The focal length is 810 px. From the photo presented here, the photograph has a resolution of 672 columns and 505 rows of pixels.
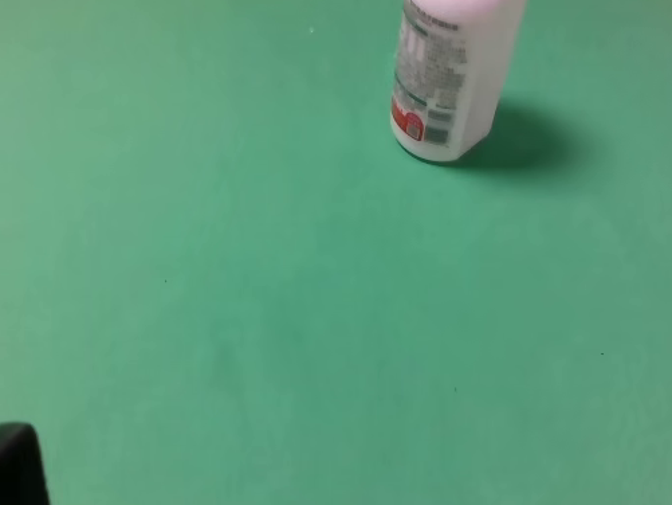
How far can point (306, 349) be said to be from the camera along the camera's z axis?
379 mm

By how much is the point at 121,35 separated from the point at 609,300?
0.315 m

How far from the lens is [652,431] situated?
0.365 m

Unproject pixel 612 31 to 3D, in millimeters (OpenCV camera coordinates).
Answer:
(171, -136, 507)

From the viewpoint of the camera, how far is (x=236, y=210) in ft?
1.384

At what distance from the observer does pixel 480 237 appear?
0.419 metres

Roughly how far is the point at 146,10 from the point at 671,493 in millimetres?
392

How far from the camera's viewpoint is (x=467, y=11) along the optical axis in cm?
35.9

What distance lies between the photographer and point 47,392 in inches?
14.34

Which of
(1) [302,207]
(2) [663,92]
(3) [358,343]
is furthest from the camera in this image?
(2) [663,92]

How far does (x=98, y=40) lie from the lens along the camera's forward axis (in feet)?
1.595

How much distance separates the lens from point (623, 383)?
1.238ft

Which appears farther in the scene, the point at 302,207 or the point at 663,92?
the point at 663,92

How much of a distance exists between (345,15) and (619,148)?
0.183 meters

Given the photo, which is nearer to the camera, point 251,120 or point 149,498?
point 149,498

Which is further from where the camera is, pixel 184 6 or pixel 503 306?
pixel 184 6

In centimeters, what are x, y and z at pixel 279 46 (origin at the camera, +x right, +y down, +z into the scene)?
(-3.3, -12.2, 48.9)

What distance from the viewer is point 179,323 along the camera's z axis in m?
0.385

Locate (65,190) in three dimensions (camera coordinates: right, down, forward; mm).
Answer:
(-140, -32, 426)

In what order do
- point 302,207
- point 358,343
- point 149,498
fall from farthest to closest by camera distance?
point 302,207
point 358,343
point 149,498

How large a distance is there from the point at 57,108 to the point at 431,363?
25.0 centimetres

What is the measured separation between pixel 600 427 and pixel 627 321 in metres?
0.059

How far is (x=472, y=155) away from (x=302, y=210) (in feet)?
0.332
